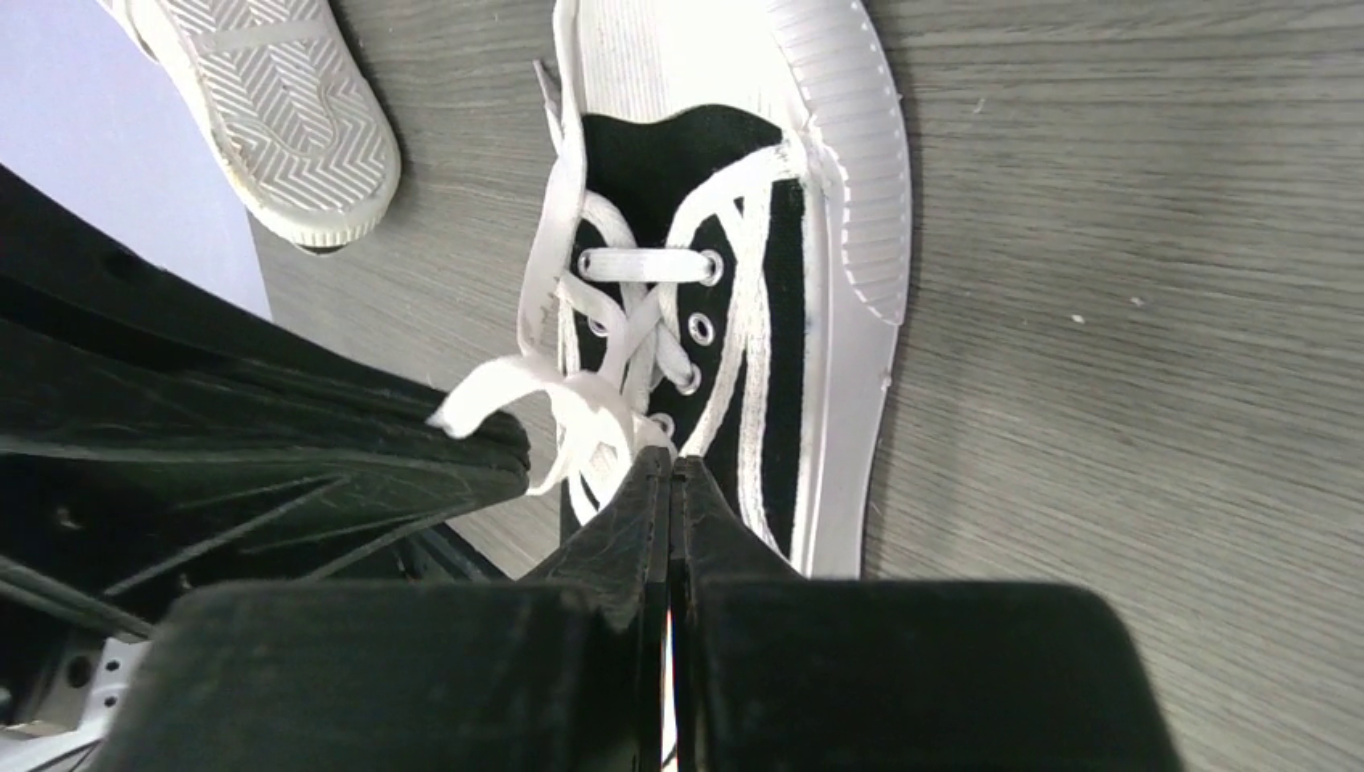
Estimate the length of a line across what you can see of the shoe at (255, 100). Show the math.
True span ≈ 8.2 cm
Opposite edges: (206, 136), (343, 40)
Span in pixels = √((343 - 206)² + (136 - 40)²) = 167 px
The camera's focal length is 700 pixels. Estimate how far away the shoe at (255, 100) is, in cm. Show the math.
Depth = focal length × true span / span in pixels = 700 × 8.2 / 167 = 34.4 cm
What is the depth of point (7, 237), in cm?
10.7
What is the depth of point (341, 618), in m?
0.03
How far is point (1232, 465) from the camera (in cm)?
13.9
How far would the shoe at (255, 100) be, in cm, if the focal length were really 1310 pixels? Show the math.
Depth = focal length × true span / span in pixels = 1310 × 8.2 / 167 = 64.3 cm
